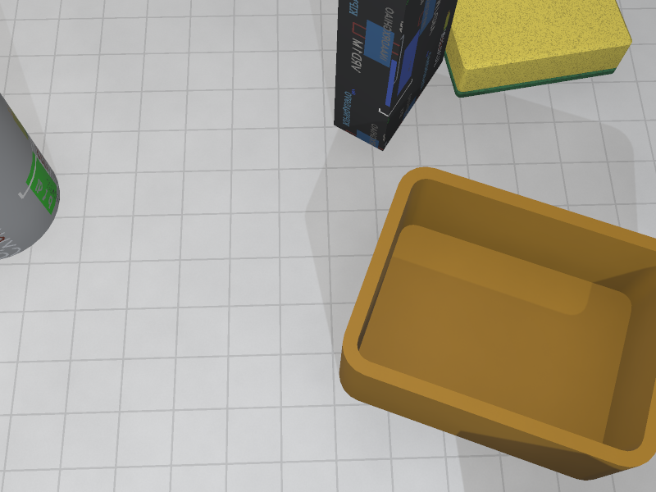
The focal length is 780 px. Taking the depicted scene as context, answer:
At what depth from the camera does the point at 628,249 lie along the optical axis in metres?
0.42

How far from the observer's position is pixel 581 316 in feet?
1.52

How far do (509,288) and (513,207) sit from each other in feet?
0.22

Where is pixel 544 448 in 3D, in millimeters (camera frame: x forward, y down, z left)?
(393, 103, -110)

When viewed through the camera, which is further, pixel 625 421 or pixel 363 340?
pixel 363 340

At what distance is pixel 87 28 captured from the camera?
1.780 ft

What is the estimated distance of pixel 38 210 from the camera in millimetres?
458

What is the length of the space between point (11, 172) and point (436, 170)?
0.757 ft

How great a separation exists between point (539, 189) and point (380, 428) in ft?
0.61

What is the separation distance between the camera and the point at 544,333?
46.0cm

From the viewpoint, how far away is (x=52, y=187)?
0.47m

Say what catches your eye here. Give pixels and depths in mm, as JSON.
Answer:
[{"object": "bin", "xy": [509, 326], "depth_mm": 461}]

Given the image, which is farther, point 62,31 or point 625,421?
point 62,31

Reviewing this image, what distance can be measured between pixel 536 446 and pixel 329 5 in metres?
0.33

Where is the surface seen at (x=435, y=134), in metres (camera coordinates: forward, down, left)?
(0.514, -0.074, -0.071)

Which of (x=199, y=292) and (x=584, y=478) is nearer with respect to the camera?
(x=584, y=478)

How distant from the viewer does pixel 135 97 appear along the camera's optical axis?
522 millimetres

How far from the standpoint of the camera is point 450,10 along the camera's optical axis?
0.47m
